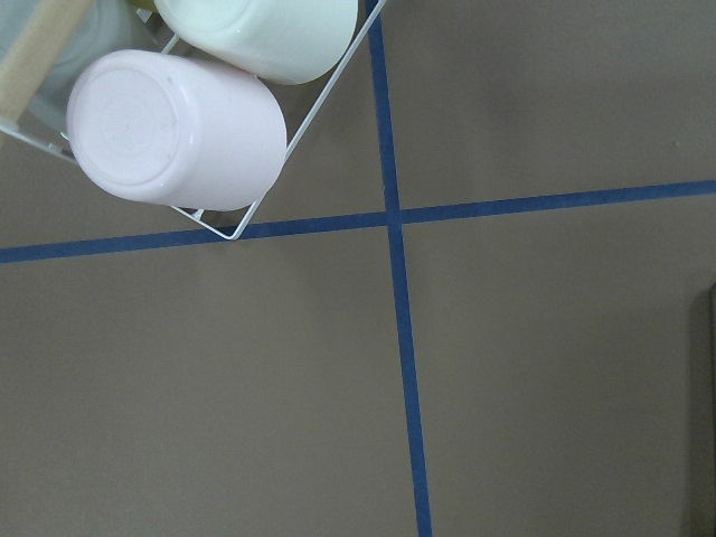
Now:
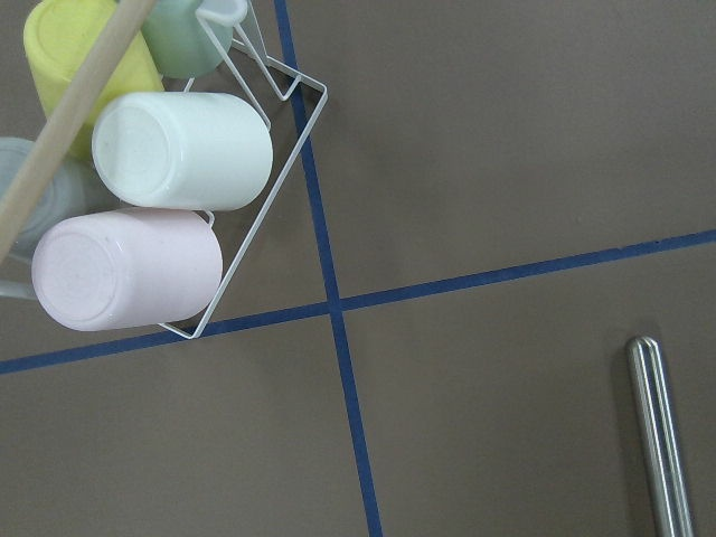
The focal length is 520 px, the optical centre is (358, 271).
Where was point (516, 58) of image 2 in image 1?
out of view
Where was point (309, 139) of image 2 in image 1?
[380, 17]
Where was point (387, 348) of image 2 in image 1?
[449, 269]
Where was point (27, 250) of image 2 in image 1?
[61, 90]
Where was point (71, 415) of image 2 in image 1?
[86, 315]
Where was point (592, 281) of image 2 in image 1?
[683, 214]
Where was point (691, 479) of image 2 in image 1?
out of view
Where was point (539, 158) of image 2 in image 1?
[642, 67]
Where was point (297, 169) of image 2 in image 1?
[362, 52]
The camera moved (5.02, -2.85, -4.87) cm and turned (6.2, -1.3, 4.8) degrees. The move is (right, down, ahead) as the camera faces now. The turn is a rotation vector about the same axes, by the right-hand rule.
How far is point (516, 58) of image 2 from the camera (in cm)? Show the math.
Same point in image 1: out of view, so can't triangulate
Depth by eye ≈ 43.2 cm
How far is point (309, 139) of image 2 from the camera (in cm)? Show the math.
Same point in image 1: (380, 17)
Lens distortion: small
Corrected for the turn = (380, 17) rotated by (-6.2, 1.3, -4.8) degrees = (372, 82)
Shift in x = 372 - 309 = 63 px
Pixels from centre = 372 - 358 = 14 px
Depth = (focal length · move right - pixels from centre · move ahead) / shift = (520 · 5.02 - 14 · (-4.87)) / 63 = (2610.4 - (-68.18)) / 63 = 2678.58 / 63 = 42.5 cm
